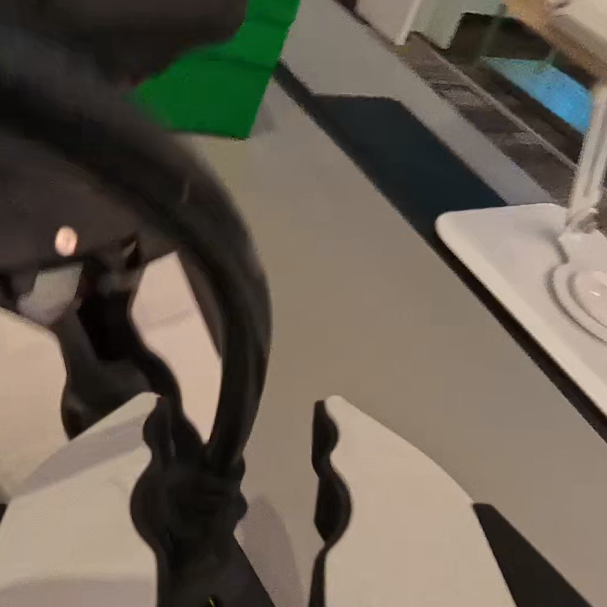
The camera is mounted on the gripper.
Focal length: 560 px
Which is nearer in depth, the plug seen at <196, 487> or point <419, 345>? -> The plug seen at <196, 487>
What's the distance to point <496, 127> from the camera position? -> 296.8 cm
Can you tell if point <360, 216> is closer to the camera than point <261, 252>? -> No
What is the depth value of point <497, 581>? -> 7.5 cm
